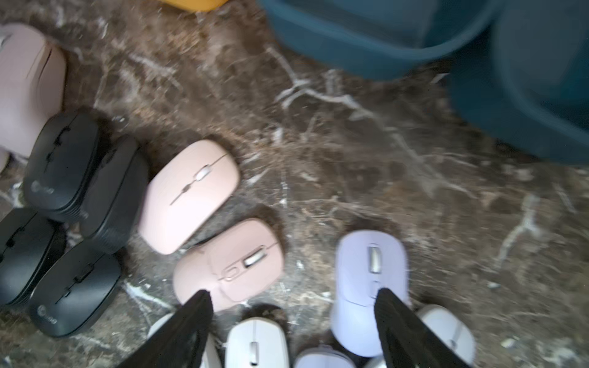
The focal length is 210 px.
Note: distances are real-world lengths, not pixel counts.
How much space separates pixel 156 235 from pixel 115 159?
0.07m

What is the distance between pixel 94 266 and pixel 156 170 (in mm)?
100

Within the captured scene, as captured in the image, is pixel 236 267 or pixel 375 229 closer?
pixel 236 267

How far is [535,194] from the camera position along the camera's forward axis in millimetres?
183

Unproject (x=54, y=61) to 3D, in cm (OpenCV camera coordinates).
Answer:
(-22.2, -10.5, 19.2)

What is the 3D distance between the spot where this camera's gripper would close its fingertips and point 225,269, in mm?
94

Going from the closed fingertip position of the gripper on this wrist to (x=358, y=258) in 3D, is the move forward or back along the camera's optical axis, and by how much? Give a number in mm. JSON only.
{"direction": "forward", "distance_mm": 79}

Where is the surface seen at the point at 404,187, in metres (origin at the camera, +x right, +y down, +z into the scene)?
(0.103, 0.004, 0.190)

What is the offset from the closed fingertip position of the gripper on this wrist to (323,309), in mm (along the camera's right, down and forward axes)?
(29, 66, 108)

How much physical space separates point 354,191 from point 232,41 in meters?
0.17

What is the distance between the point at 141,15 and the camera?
195 mm

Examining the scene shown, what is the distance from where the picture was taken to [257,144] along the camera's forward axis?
196 millimetres

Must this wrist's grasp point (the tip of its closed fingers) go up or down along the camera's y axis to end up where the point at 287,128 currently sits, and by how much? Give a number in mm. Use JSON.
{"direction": "up", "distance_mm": 98}

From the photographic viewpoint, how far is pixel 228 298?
0.17 metres

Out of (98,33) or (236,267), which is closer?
(236,267)

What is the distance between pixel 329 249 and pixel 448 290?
117 mm

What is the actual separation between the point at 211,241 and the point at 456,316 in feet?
0.77

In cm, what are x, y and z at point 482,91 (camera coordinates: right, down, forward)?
(12.9, -5.8, 14.1)

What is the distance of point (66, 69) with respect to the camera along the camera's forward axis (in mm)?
203

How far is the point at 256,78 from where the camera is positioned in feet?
0.63

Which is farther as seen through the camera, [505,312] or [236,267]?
[505,312]

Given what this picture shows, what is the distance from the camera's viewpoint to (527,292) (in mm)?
189

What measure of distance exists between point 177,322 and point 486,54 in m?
0.21

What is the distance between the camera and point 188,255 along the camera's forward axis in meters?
0.18

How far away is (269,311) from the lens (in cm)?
20.6
